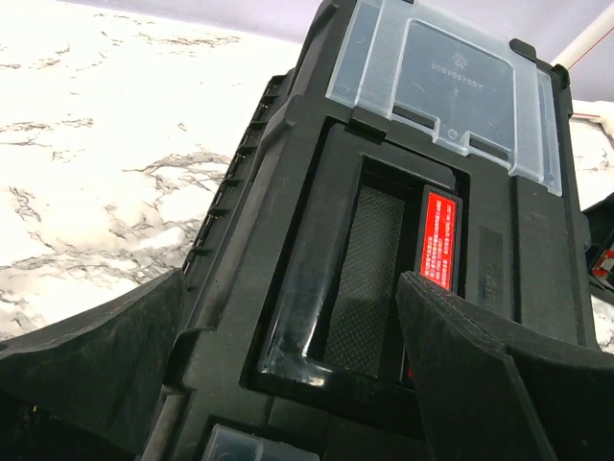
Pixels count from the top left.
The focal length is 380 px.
> What's the distance from my viewpoint to the surface at (59, 364) in metres?
Around 0.073 meters
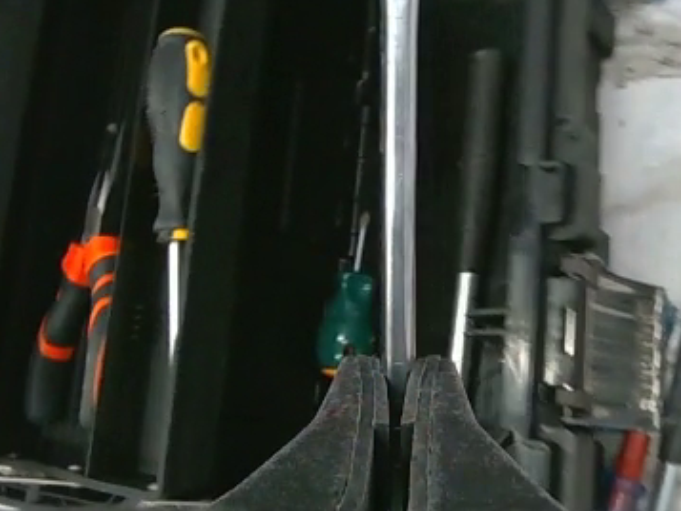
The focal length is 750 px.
> What's the distance from my viewpoint to the surface at (668, 79) in metres?
Around 0.360 meters
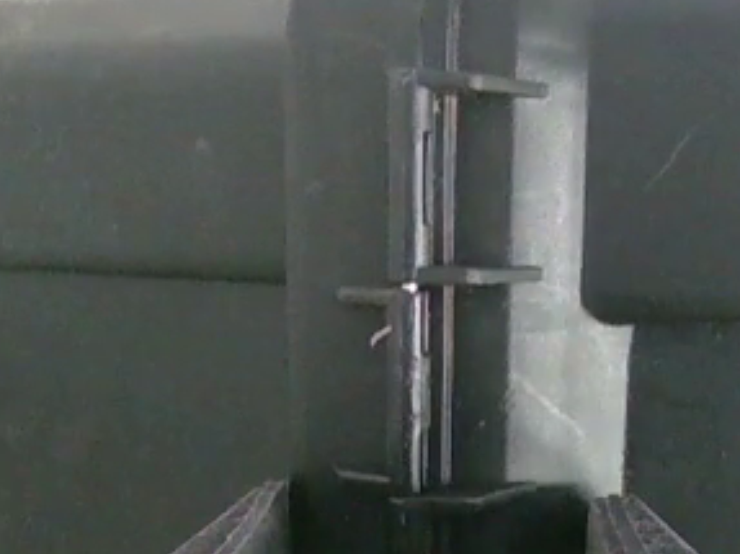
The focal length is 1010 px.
> What's the distance from my viewpoint to the surface at (148, 439) in metres?
Around 0.175 meters
